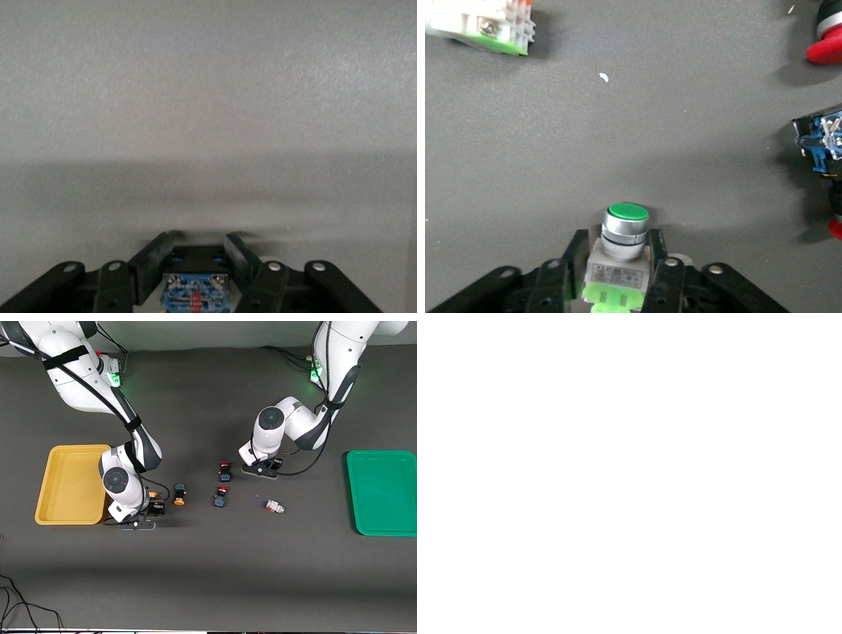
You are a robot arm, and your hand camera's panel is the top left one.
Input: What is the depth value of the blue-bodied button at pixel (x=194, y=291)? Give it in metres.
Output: The distance between the lens and the blue-bodied button at pixel (x=194, y=291) is 0.126 m.
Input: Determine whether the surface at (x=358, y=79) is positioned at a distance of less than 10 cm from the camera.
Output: No
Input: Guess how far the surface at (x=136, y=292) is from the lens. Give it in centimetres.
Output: The distance between the lens and the surface at (x=136, y=292) is 9.1 cm.
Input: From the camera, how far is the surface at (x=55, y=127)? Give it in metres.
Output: From where the picture was taken, the surface at (x=55, y=127) is about 0.149 m away.
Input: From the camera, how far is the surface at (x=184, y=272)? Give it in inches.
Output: The surface at (x=184, y=272) sits 5.0 in from the camera.
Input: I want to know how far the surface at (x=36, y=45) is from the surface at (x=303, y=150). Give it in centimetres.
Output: Measured point to point, the surface at (x=36, y=45) and the surface at (x=303, y=150) are 16.5 cm apart.
